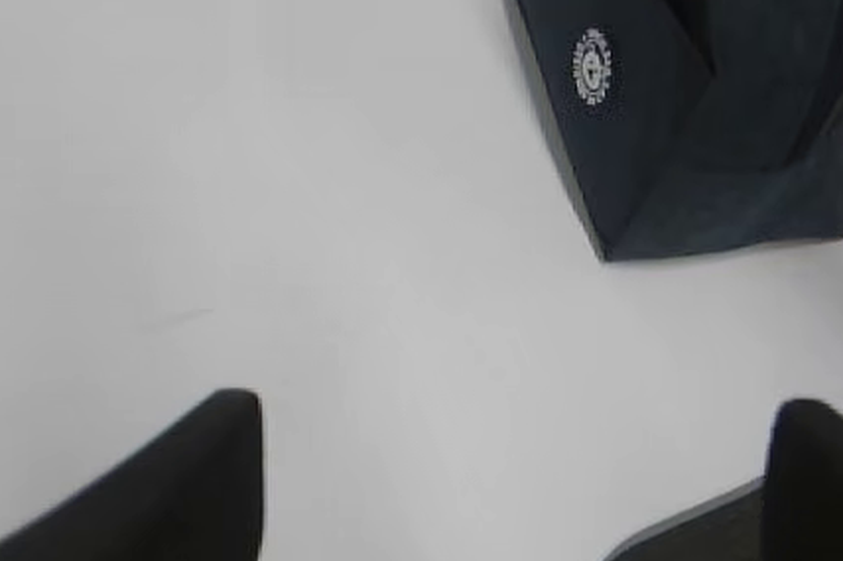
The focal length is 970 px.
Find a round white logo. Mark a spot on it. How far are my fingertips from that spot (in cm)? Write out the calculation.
Where the fingertips would meet: at (516, 437), depth ≈ 12.0 cm
Round white logo: at (591, 56), depth ≈ 43.4 cm
Forward = object depth - fingertip depth = 43.4 - 12.0 = 31.4 cm
Right of the fingertips ≈ 4.0 cm
Down from the fingertips ≈ -8.8 cm
Total distance = sqrt(forward^2 + right^2 + down^2) = sqrt(31.4^2 + 4.0^2 + (-8.8)^2) = 32.9 cm
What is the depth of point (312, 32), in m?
0.532
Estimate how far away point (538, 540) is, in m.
0.361
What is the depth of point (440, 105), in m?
0.501
